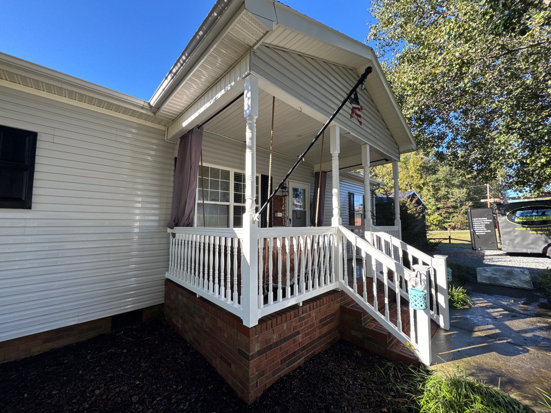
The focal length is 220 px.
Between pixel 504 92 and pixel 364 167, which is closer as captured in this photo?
pixel 364 167

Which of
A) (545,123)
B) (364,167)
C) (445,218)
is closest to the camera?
(364,167)

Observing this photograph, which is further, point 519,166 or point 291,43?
point 519,166

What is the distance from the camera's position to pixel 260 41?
234 cm

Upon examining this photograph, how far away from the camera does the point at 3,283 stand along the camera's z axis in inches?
106

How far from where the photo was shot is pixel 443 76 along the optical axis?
644 cm

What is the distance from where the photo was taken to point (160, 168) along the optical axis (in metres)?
3.96

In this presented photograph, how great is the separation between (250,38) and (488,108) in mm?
8456

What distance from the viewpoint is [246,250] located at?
226 cm

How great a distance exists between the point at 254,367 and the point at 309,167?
5.65 m

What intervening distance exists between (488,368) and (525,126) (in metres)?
6.93

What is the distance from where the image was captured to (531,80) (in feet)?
18.3

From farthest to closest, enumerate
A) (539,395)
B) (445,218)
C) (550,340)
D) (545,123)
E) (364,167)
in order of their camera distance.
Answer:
(445,218)
(545,123)
(364,167)
(550,340)
(539,395)

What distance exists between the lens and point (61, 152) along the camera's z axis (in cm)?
308

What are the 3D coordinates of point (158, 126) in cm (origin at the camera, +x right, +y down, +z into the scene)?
(-215, -146, 397)

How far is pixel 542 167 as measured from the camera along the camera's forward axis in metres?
5.87

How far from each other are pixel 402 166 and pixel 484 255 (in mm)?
13667

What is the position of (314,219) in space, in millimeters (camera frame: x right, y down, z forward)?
(1216, 416, 6730)

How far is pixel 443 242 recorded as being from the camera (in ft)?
48.8

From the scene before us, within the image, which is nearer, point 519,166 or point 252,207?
point 252,207

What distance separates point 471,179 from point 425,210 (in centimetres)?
308

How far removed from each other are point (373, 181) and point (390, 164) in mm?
16030

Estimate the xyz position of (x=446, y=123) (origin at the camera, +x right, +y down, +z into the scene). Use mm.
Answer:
(6534, -3182, 8305)
